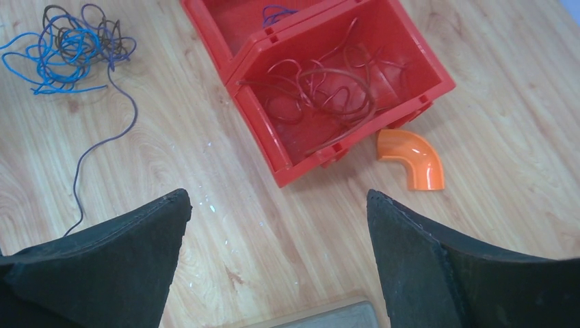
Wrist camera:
Query: How should I move, left or right, to get my gripper in line with the orange pipe elbow?
[A] left
[B] right
Result: [B]
Query: remaining fingertip advance to the orange pipe elbow?
[A] 7.8 cm
[B] 13.1 cm
[C] 22.1 cm
[D] 37.2 cm
Result: [B]
